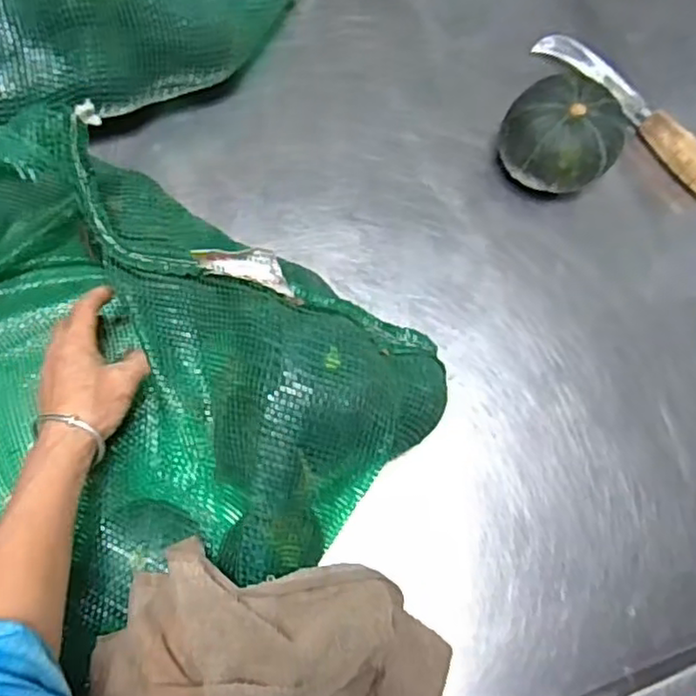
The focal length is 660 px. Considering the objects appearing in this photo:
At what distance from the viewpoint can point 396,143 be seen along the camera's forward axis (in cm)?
65.7

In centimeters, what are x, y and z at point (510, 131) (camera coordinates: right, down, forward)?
(12.7, -17.5, 62.4)

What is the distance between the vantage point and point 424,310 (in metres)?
0.613

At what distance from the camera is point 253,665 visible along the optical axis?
16.70 inches

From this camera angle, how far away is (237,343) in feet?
1.556

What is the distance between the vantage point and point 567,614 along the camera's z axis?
0.545 m

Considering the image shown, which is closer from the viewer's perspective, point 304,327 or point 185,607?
point 185,607

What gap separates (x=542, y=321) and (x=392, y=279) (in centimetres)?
13.2

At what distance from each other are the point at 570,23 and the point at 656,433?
37.9 centimetres

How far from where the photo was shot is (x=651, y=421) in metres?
0.608

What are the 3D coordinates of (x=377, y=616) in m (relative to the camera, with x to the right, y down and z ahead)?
(0.021, 0.202, 0.484)

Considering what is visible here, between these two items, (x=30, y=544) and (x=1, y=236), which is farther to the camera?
(x=1, y=236)

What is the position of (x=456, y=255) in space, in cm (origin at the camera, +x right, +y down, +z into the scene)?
(8.8, -7.5, 63.0)

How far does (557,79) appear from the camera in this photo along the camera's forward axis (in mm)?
617

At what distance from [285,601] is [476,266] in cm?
34.2

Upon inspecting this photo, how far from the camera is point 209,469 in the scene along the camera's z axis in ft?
1.616

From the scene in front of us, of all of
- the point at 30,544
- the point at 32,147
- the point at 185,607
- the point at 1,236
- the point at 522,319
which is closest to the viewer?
the point at 30,544

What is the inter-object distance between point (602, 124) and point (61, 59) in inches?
17.28

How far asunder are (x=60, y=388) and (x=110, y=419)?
43 millimetres

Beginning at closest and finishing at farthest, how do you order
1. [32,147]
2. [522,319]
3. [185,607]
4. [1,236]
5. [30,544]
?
[30,544] → [185,607] → [32,147] → [1,236] → [522,319]

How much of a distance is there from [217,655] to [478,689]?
22.8 centimetres

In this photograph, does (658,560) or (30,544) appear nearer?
(30,544)

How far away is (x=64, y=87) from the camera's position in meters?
0.554
